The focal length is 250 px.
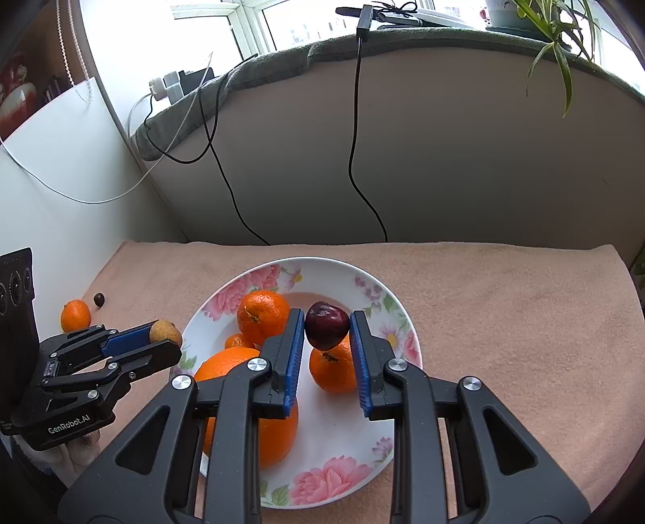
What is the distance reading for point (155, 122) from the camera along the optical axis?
0.337 metres

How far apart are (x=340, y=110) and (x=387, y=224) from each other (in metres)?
0.185

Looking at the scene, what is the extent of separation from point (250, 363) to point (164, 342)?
0.299 feet

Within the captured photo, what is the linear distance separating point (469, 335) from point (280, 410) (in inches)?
5.59

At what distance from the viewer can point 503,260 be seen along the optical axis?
0.175 meters

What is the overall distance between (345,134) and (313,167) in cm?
6.9

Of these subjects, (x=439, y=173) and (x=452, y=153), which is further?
(x=439, y=173)

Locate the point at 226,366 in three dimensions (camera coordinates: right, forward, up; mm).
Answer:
(-51, 114, -59)

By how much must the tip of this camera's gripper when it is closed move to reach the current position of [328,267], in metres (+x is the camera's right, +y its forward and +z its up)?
(0.002, 0.055, 0.027)

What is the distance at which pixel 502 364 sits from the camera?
123mm

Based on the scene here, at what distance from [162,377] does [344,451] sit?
7.40 inches

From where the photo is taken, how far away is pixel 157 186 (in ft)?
1.555

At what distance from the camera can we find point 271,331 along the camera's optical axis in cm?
16.1

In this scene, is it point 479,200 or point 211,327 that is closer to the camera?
point 211,327

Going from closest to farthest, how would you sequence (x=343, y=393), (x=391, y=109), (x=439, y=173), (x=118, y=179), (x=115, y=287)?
1. (x=343, y=393)
2. (x=391, y=109)
3. (x=439, y=173)
4. (x=115, y=287)
5. (x=118, y=179)

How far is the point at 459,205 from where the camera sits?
0.314 m

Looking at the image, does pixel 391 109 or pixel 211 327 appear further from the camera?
pixel 391 109

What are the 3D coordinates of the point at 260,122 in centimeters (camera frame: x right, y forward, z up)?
(-8.9, 30.3, 18.4)

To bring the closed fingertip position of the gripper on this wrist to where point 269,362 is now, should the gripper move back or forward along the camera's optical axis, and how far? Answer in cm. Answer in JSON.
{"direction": "back", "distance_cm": 5.0}

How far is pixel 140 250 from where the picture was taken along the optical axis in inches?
14.59

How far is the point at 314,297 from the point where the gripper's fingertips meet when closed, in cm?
5.7

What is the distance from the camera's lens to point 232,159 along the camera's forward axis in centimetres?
35.9

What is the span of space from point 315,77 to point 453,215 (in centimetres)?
26.8

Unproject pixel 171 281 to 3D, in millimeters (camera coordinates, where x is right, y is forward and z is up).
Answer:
(-196, 276, -35)

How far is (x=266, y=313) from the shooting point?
0.161 metres

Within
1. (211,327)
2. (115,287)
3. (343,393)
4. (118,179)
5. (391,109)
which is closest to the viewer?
(343,393)

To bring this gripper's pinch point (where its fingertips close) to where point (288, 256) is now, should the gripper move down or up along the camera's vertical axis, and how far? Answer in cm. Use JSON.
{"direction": "up", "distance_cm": 3.5}
